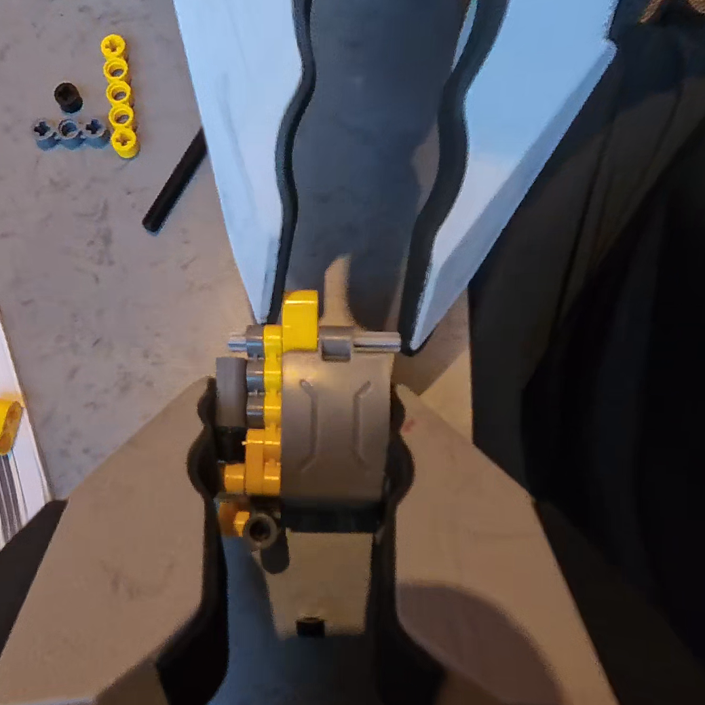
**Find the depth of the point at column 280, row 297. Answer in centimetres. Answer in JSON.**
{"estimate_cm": 12.8}

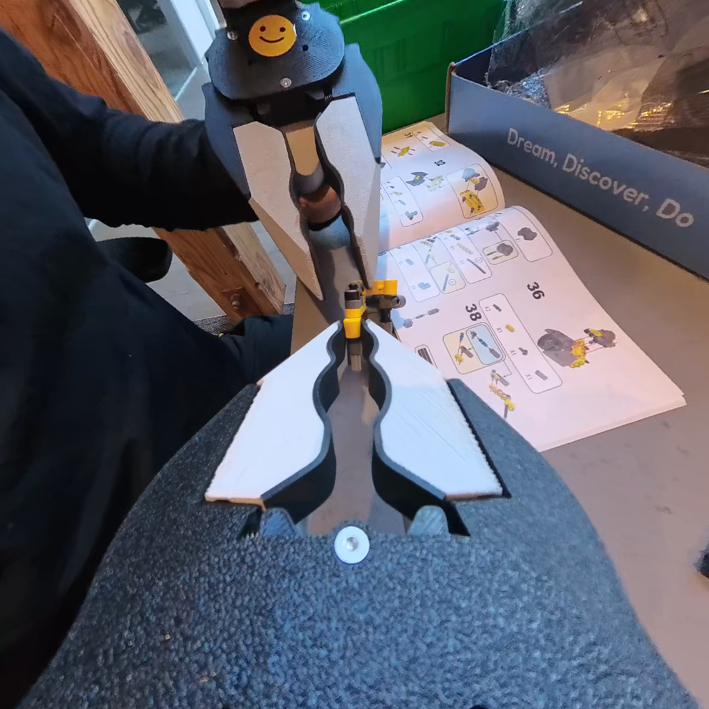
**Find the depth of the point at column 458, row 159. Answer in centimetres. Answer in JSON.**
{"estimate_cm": 27.0}

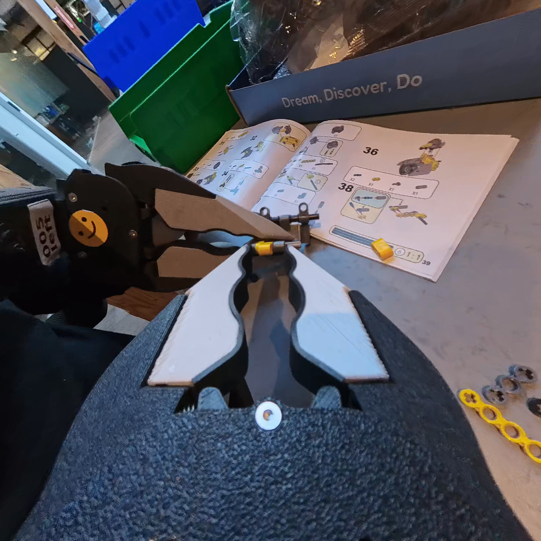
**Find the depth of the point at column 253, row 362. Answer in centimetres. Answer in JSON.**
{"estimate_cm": 16.7}

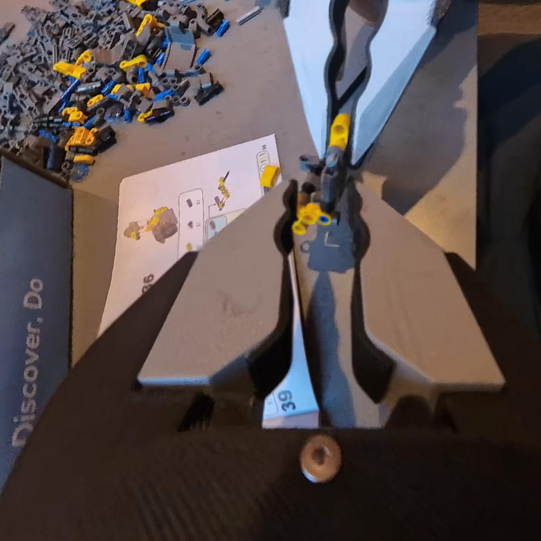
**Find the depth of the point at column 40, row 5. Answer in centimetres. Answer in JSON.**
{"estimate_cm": 39.1}

